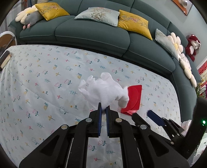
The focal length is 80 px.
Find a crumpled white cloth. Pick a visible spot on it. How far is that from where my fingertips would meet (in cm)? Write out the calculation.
Where the fingertips would meet: at (103, 104), depth ≈ 13.1 cm
Crumpled white cloth: at (104, 90), depth ≈ 12.0 cm
Ahead = object depth - fingertip depth = 12.0 - 13.1 = -1.1 cm
Right of the fingertips ≈ 0.2 cm
Down from the fingertips ≈ -2.5 cm
Straight-line distance = √(ahead² + right² + down²) = √((-1.1)² + 0.2² + (-2.5)²) = 2.7 cm
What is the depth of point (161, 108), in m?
0.253
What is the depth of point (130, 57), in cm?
68.8
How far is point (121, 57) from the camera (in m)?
0.740
